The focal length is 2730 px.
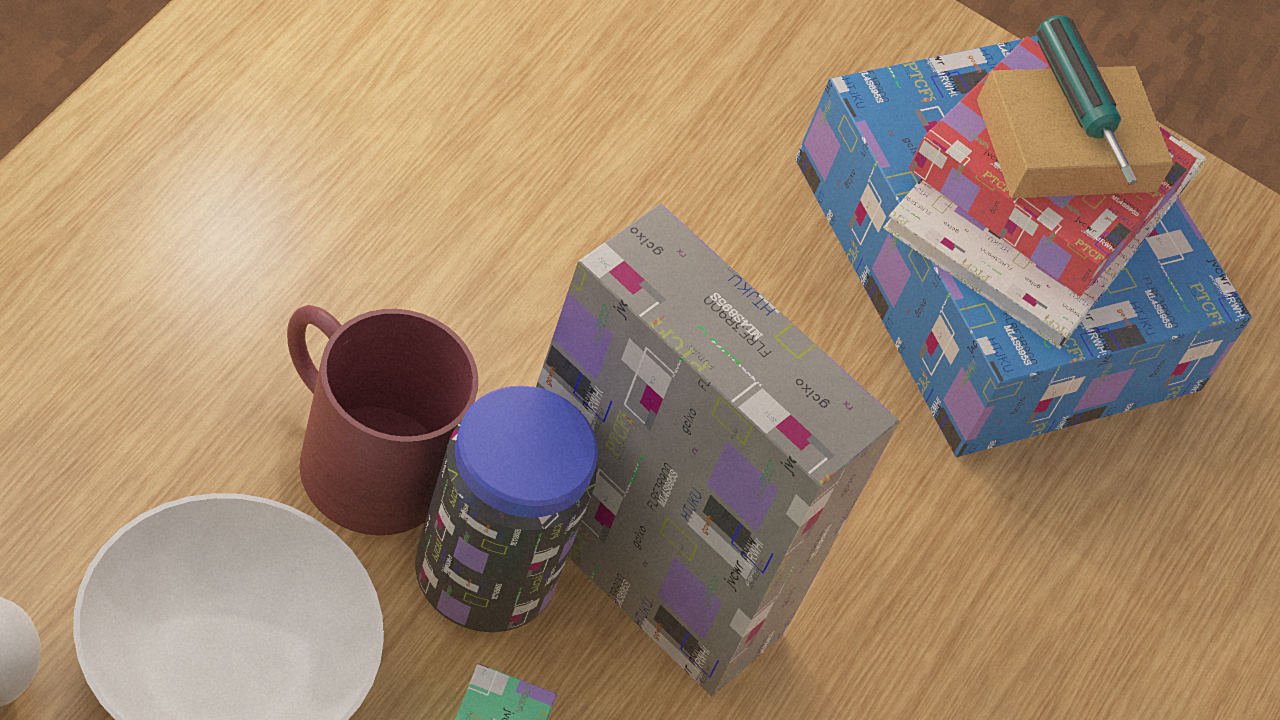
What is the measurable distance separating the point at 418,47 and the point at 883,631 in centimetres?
45.9

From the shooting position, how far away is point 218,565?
55.62 inches

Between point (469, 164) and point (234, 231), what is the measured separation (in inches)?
5.90

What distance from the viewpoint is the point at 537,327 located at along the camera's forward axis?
5.093 ft

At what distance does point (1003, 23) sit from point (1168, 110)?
0.194m

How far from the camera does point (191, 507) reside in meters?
1.400

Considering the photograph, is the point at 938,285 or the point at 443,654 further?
the point at 938,285

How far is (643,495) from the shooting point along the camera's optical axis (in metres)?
1.383

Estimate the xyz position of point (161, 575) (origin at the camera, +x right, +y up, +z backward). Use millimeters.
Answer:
(-246, -111, -1400)

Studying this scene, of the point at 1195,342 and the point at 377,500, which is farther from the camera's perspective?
the point at 1195,342

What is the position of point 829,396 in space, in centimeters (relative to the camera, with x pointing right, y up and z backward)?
(9.0, -1.7, -129.8)

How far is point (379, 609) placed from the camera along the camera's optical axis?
1.386m

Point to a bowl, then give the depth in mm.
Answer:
[227,615], 1404 mm

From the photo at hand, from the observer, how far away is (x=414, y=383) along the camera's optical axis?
146.9cm

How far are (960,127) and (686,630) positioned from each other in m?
0.335

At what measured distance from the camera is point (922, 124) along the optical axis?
1595 millimetres

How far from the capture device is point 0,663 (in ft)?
4.304

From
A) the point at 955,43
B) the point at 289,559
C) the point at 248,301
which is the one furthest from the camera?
the point at 955,43

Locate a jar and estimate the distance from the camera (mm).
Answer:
(506, 508), 1334 mm
